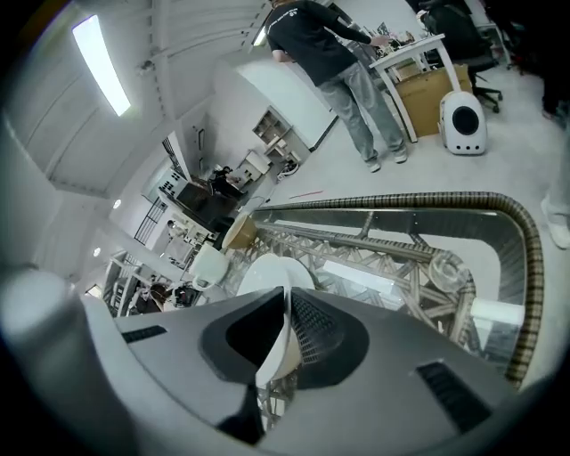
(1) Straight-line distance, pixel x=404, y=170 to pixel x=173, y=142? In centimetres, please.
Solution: 472.6 cm.
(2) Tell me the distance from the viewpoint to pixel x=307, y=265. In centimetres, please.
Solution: 17.8 cm.
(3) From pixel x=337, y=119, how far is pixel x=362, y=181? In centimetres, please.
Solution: 318.7 cm.
